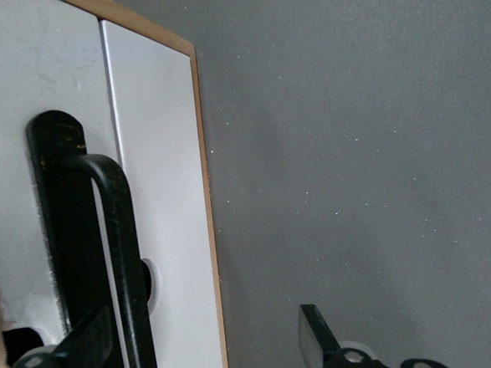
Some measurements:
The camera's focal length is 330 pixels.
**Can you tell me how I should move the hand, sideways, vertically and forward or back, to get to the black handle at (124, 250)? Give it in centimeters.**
3.5 left, then 4.3 up, then 1.5 back

